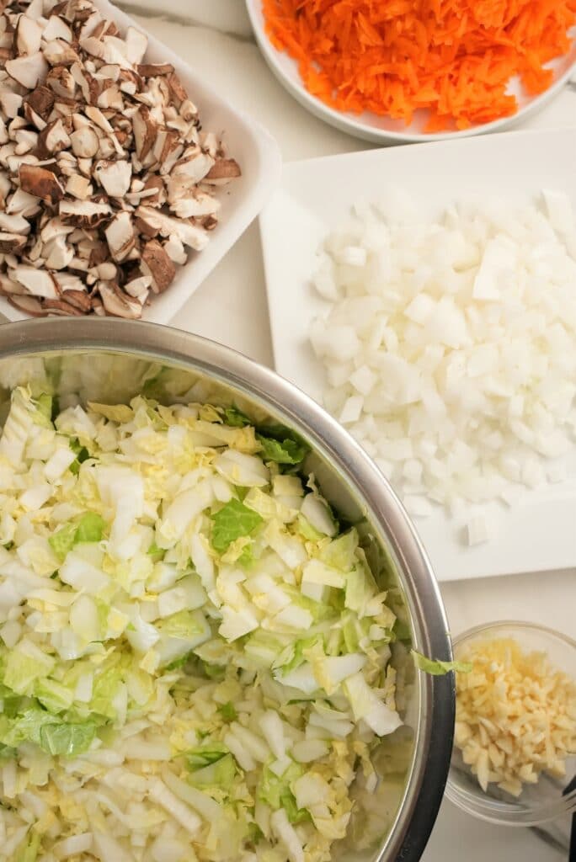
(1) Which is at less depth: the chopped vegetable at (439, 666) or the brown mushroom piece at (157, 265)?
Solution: chopped vegetable
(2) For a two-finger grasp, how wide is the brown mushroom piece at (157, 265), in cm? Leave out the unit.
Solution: 1.3
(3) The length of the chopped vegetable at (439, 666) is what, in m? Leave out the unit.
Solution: 0.020
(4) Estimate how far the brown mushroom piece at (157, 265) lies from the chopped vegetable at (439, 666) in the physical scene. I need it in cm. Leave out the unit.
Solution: 20.1
